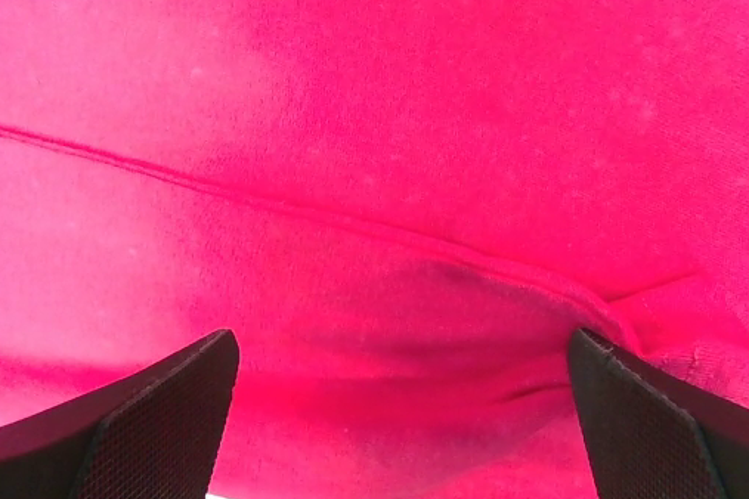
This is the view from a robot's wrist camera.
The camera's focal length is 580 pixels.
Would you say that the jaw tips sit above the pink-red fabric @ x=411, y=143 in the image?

no

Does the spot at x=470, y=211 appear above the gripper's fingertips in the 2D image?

yes

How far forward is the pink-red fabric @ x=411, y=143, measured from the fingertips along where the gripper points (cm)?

around 3.3 centimetres

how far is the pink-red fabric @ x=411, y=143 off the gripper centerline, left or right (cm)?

right 0.2 centimetres

